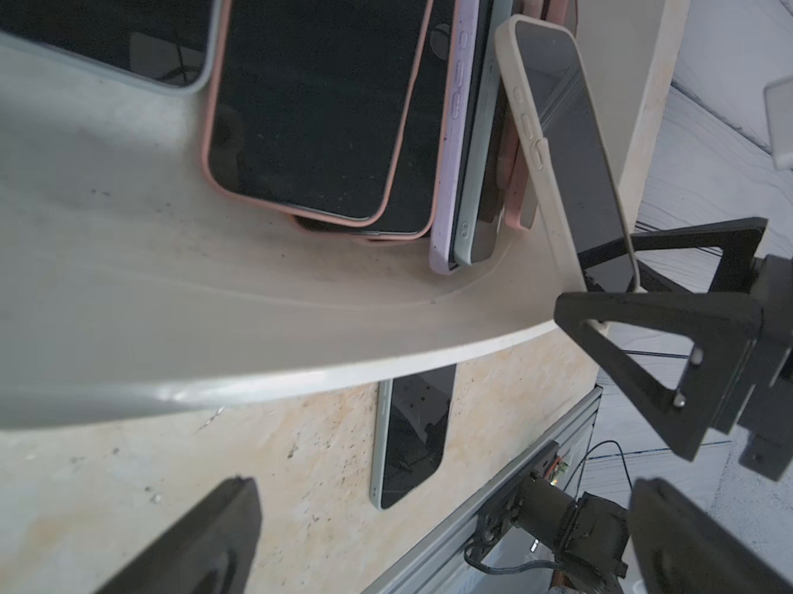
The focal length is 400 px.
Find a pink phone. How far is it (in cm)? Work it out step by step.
Pixel: (317, 94)
Edge pixels: (220, 35), (424, 59)
Span in pixels = √((424 − 220)² + (59 − 35)²) = 205 px
Actual span ≈ 8.3 cm
Distance = focal length × actual span ÷ span in pixels = 400 × 8.3 ÷ 205 = 16.2 cm
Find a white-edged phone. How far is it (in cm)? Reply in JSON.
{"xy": [539, 57], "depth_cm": 19.4}
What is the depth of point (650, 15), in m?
0.271
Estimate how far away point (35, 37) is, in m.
0.104
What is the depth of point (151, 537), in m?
0.172
